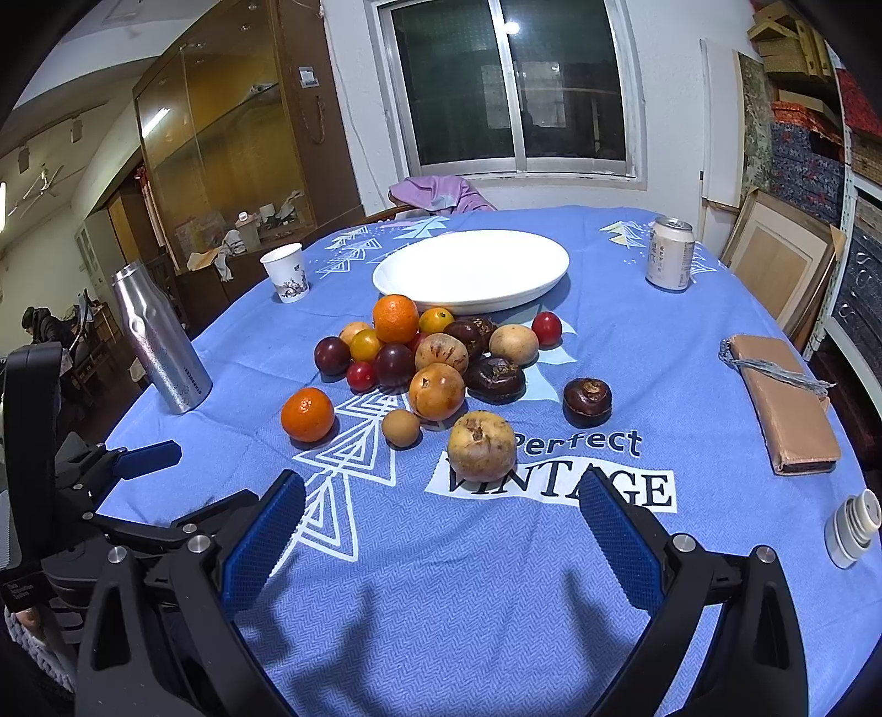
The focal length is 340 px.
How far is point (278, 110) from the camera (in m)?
0.93
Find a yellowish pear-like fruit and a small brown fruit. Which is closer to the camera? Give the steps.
Yellowish pear-like fruit: pixel (483, 445), depth ≈ 20.1 cm
Small brown fruit: pixel (401, 428), depth ≈ 24.1 cm
Compare the depths: 20.1 < 24.1
Closer to the camera: yellowish pear-like fruit
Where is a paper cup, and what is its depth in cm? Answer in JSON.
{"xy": [285, 272], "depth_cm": 47.8}
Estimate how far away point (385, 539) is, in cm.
19.0
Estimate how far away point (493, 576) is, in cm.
16.1
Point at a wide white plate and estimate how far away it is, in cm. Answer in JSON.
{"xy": [472, 271], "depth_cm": 46.3}
